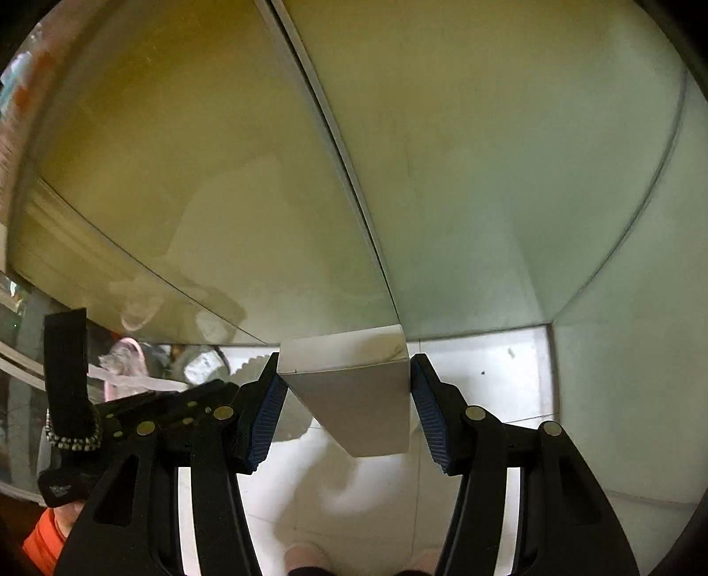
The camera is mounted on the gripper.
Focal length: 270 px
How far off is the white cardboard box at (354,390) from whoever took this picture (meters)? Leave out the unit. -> 0.112
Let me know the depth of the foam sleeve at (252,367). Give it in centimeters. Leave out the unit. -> 70.7
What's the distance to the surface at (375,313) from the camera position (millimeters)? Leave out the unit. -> 414
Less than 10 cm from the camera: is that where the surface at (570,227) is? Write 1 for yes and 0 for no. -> 0
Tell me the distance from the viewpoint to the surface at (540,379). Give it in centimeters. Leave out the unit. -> 45.2
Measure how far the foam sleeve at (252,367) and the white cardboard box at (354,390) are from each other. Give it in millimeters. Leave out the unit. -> 671
